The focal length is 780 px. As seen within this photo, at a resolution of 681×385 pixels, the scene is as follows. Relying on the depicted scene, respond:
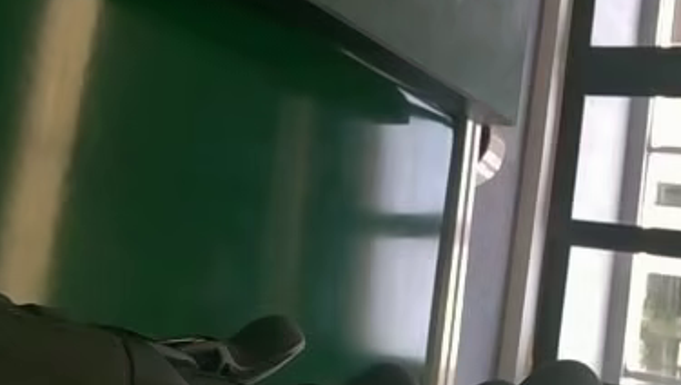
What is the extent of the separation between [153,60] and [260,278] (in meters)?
0.144

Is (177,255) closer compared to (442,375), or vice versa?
(177,255)

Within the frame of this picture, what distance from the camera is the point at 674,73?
246.4 centimetres

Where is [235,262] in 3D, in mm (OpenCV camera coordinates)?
(-56, 37, 424)

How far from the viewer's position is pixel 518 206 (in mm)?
2367

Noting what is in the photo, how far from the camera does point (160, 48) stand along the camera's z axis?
1.181ft

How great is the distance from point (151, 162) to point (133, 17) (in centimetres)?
6.6

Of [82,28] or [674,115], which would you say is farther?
[674,115]

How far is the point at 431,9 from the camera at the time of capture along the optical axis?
0.489 m

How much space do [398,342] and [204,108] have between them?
0.280m

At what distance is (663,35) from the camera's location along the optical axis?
261.7 cm

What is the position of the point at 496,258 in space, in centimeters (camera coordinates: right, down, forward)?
(46.7, 19.7, 231.0)

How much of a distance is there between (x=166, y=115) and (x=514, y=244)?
82.32 inches

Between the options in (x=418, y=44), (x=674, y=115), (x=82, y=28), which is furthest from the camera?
(x=674, y=115)

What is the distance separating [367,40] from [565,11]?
7.139ft

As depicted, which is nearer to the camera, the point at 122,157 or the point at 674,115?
the point at 122,157

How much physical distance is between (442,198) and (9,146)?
39.2cm

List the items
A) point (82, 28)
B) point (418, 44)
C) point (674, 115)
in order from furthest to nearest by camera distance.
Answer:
1. point (674, 115)
2. point (418, 44)
3. point (82, 28)

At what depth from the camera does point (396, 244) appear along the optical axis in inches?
22.84

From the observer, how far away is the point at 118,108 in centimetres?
34.5

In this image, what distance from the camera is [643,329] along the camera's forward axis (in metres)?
2.518

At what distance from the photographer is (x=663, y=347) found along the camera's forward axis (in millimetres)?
2478

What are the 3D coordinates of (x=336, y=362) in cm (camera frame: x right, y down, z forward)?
(-0.2, 11.3, 52.4)
